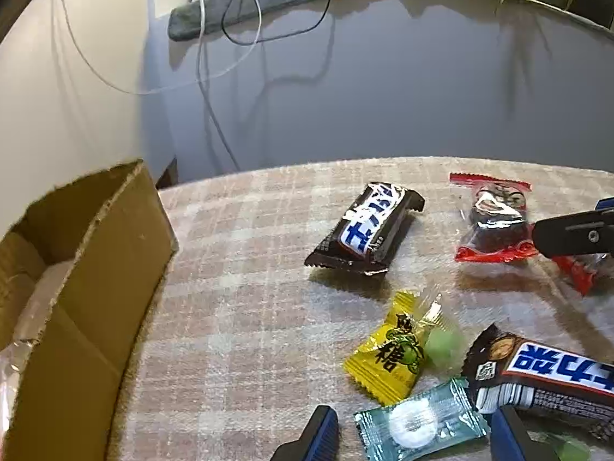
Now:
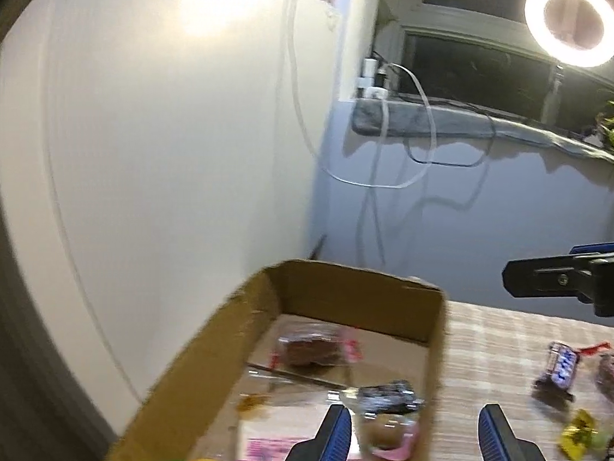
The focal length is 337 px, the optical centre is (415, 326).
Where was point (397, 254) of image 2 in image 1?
[254, 153]
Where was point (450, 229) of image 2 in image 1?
[305, 108]
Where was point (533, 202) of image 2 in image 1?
[400, 53]
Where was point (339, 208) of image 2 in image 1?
[181, 125]
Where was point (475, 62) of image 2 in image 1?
out of view
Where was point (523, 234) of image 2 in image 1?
[396, 92]
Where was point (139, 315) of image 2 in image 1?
out of view
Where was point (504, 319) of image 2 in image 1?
[301, 174]
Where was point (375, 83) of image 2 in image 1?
out of view
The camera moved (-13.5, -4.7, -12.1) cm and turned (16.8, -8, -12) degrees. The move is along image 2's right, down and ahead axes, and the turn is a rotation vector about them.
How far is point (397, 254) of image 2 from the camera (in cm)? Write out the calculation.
In image 1: (254, 153)
Lens distortion: too large to triangulate
Depth by eye ≈ 80.4 cm
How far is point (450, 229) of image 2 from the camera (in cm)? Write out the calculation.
In image 1: (305, 108)
Lens distortion: too large to triangulate
Depth by eye ≈ 75.9 cm
